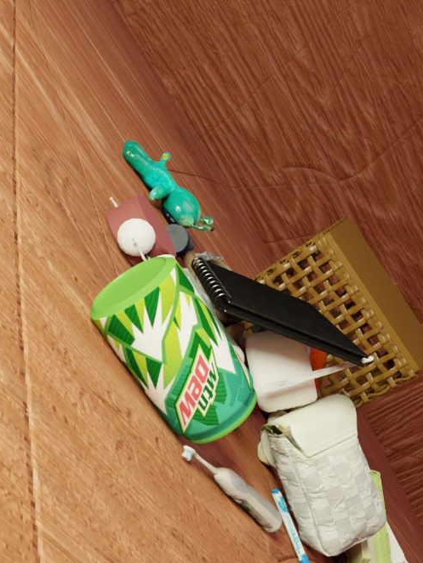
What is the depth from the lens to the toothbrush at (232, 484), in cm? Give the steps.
Edges: (186, 445), (280, 528)
Real size parallel to the image plane ≈ 11.5 cm
Size in the image = √((280 − 186)² + (528 − 445)²) = 125 px
Focal length ≈ 780 px
Distance from the camera = focal length × real size ÷ size in the image = 780 × 11.5 ÷ 125 = 71.8 cm
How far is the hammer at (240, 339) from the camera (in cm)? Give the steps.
Edges: (201, 252), (277, 410)
Real size parallel to the image plane ≈ 29.1 cm
Size in the image = √((277 − 201)² + (410 − 252)²) = 175 px
Distance from the camera = focal length × real size ÷ size in the image = 780 × 29.1 ÷ 175 = 129.7 cm
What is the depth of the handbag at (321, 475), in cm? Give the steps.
Edges: (297, 408), (348, 549)
Real size parallel to the image plane ≈ 17.7 cm
Size in the image = √((348 − 297)² + (549 − 408)²) = 150 px
Distance from the camera = focal length × real size ÷ size in the image = 780 × 17.7 ÷ 150 = 92.0 cm
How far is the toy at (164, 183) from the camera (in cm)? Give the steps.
Edges: (124, 142), (213, 229)
Real size parallel to the image plane ≈ 19.6 cm
Size in the image = √((213 − 124)² + (229 − 142)²) = 124 px
Distance from the camera = focal length × real size ÷ size in the image = 780 × 19.6 ÷ 124 = 123.3 cm
